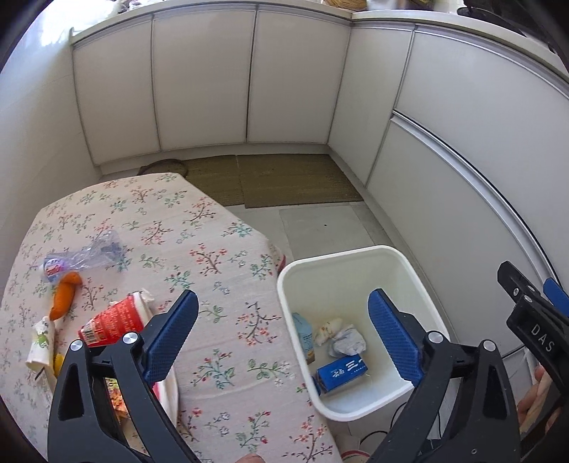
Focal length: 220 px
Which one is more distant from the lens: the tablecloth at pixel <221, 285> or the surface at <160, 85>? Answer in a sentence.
Comparing how far the tablecloth at pixel <221, 285> and the surface at <160, 85> are from the camera, the farther is the surface at <160, 85>.
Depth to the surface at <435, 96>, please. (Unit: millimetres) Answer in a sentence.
The z-distance from the camera to the surface at <435, 96> is 383 millimetres.
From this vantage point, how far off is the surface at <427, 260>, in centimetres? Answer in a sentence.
In this image, the depth of the surface at <427, 260> is roughly 51.7 centimetres.
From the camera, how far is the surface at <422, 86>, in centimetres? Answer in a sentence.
The distance between the lens and the surface at <422, 86> is 41.1 centimetres.
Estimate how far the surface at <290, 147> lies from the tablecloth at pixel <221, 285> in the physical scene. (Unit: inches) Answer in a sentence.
The segment joining the tablecloth at pixel <221, 285> and the surface at <290, 147> has a length of 35.8 inches.
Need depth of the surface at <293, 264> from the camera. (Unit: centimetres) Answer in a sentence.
In camera coordinates, the surface at <293, 264> has a depth of 29.7 centimetres.
